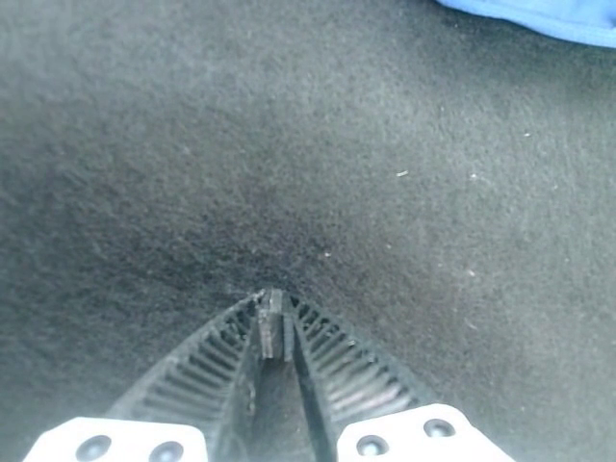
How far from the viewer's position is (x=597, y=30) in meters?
0.140

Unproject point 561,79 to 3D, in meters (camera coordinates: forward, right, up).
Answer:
(0.150, 0.088, 0.049)

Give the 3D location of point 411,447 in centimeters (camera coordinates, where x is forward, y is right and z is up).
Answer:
(7.6, 1.9, -3.9)

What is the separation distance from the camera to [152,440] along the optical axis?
2.97 inches

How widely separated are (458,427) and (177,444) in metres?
0.051

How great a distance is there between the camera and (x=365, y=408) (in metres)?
0.089

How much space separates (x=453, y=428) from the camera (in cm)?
8.1

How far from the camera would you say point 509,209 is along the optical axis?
0.148 meters

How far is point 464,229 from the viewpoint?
146 mm

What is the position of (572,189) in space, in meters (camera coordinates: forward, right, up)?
(0.149, 0.092, 0.012)

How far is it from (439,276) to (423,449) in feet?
0.242

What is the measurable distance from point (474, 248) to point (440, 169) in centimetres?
2.9

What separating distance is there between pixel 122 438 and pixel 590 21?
17.3cm

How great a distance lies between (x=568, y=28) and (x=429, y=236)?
0.261 ft

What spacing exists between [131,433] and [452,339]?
0.103 m

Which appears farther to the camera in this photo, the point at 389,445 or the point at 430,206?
the point at 430,206

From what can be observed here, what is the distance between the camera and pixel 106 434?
7.7cm

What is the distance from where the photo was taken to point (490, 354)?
0.470 ft

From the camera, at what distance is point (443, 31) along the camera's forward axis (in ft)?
0.476
